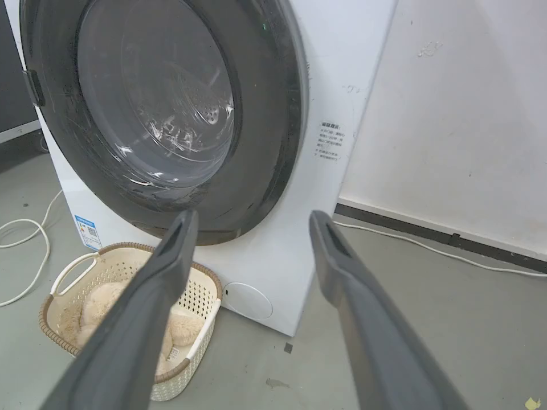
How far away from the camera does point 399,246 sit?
3.090 feet

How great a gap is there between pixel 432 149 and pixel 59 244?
3.638 ft

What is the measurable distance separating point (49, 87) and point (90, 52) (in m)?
0.099

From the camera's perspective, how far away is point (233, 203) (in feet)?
1.315

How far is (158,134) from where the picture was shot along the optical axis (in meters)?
0.483

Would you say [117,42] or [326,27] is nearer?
[326,27]

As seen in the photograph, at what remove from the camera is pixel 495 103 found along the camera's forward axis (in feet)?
2.378

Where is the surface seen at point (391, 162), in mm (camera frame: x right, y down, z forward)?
(352, -129, 878)

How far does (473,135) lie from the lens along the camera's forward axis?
0.776 metres

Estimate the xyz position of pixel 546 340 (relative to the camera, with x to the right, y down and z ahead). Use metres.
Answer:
(0.674, 0.336, 0.715)

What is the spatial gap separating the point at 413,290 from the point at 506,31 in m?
0.660

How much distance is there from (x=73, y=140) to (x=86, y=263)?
1.306 ft

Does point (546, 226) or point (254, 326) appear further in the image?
point (546, 226)

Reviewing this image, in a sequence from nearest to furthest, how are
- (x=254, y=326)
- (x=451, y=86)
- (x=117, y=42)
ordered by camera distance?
1. (x=117, y=42)
2. (x=254, y=326)
3. (x=451, y=86)

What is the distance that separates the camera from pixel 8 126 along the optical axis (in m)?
0.942

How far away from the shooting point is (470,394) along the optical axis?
1.922 feet

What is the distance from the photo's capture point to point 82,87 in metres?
0.445

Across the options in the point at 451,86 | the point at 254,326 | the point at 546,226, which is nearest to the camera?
the point at 254,326

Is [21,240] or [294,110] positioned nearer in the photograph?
[294,110]

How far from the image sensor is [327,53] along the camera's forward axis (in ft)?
0.991

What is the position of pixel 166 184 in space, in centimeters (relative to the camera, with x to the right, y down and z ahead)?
(-19.7, -3.9, 49.3)

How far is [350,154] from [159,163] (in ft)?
1.150

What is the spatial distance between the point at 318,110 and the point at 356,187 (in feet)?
2.177
